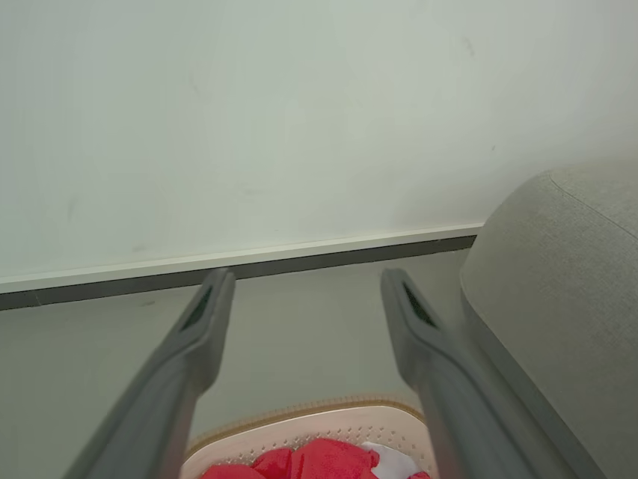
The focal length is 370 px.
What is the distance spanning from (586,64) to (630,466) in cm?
66.4

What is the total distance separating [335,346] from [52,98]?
56.1 centimetres

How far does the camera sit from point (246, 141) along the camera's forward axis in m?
0.575

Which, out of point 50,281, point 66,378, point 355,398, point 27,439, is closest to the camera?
point 355,398

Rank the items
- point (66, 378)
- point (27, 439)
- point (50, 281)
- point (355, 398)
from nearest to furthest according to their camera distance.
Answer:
point (355, 398) → point (27, 439) → point (66, 378) → point (50, 281)

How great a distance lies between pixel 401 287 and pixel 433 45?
23.43 inches

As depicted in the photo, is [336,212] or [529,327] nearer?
[529,327]

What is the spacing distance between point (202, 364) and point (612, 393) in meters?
0.482

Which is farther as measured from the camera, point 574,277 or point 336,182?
point 336,182

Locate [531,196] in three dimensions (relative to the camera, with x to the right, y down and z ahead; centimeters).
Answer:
(28.6, -5.8, 50.5)

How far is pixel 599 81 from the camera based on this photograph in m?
0.720

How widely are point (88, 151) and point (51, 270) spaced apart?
0.241 metres

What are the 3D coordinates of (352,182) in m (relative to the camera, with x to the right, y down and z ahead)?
(0.062, -0.107, 0.687)

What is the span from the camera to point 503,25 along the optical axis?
593 millimetres

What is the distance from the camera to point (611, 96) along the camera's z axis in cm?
75.4

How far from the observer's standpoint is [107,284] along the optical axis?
648 millimetres

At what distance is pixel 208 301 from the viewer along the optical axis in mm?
91

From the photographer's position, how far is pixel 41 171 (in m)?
0.501

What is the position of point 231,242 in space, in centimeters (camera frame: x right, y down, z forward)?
(-16.6, 0.6, 68.4)

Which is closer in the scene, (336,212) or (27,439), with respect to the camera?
(27,439)

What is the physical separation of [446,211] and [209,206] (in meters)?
0.504

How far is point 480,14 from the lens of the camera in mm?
571

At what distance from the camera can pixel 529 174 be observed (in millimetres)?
822
